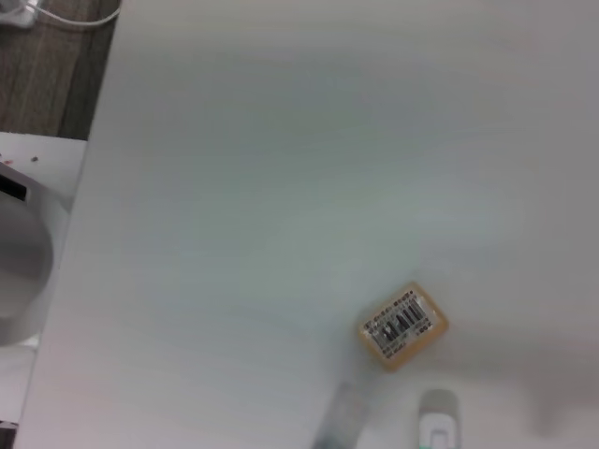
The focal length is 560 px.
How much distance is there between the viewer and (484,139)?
247mm

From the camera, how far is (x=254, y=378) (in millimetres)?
234

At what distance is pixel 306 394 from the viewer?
0.756ft

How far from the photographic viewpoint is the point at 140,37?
0.907 feet

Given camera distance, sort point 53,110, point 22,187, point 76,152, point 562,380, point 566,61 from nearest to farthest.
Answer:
point 562,380
point 566,61
point 22,187
point 76,152
point 53,110

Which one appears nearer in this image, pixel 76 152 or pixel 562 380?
pixel 562 380

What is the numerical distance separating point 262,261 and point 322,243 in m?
0.027

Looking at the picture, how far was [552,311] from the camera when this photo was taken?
0.228 meters

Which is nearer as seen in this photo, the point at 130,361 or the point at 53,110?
the point at 130,361

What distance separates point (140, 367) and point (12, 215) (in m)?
0.478

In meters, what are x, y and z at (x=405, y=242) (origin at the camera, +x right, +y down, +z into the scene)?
(0.042, 0.007, 0.240)

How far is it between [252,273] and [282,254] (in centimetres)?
1.5

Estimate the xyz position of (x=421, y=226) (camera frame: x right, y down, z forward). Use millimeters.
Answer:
(49, 0, 241)

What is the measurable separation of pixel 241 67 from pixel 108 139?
0.231 ft

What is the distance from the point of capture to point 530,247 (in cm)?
23.5

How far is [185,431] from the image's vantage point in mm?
232

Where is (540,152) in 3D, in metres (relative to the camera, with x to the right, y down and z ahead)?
(0.100, -0.032, 0.243)

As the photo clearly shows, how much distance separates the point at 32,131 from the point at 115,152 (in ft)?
3.203

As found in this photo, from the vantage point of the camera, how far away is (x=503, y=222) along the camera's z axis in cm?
23.8

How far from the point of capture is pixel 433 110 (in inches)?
9.95

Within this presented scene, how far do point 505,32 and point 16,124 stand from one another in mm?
1096

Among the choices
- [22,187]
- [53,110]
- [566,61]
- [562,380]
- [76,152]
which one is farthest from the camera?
[53,110]

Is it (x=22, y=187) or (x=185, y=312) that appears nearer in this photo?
(x=185, y=312)
